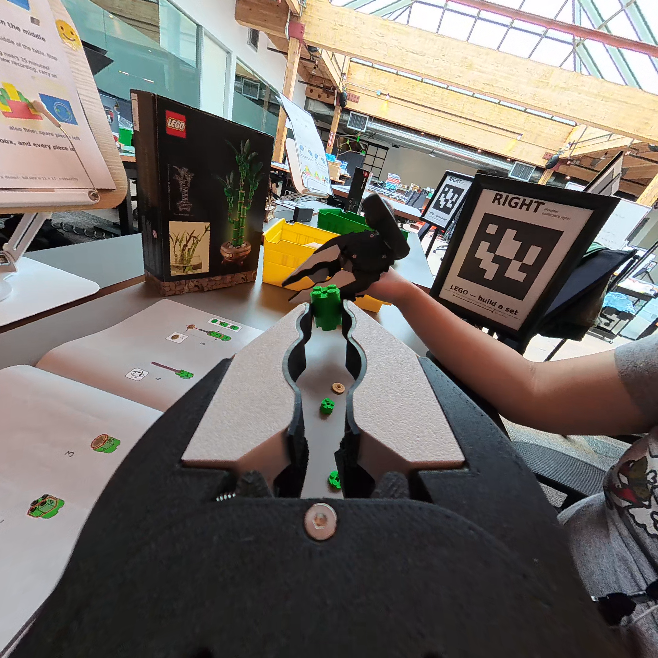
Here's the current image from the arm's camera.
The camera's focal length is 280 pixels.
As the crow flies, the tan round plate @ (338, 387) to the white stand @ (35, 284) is 43.6 cm.
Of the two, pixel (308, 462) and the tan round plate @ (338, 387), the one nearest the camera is pixel (308, 462).
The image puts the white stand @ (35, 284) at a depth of 37.8 cm.
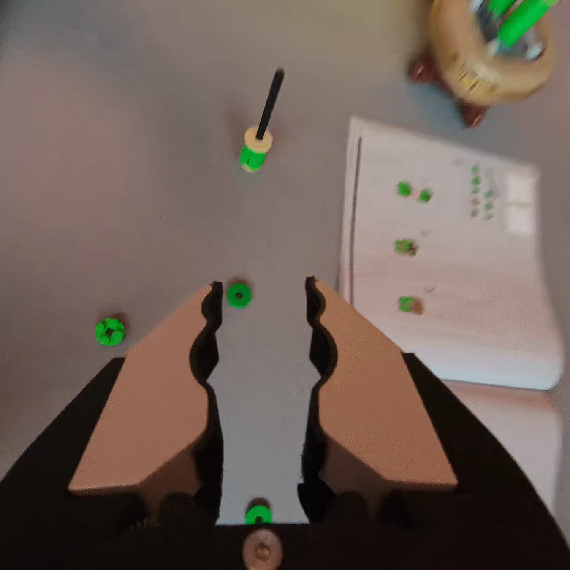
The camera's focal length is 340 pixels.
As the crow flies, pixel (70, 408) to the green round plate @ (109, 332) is 13.0 cm.
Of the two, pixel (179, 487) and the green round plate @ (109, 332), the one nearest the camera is pixel (179, 487).
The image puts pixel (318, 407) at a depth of 7.6 cm.
